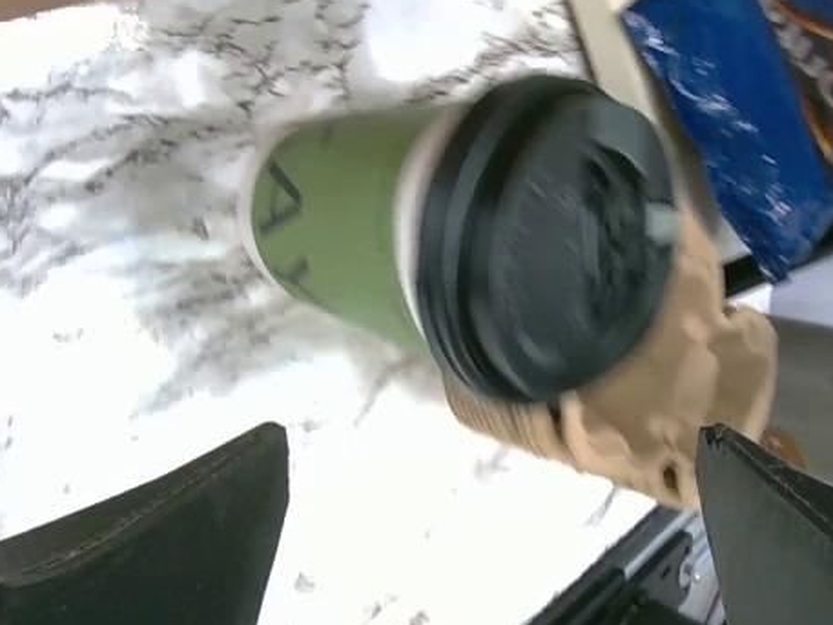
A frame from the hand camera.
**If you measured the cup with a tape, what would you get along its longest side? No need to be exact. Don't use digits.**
Five inches.

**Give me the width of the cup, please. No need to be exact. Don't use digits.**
Three inches.

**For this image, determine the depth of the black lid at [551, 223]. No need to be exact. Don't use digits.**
Seven inches.

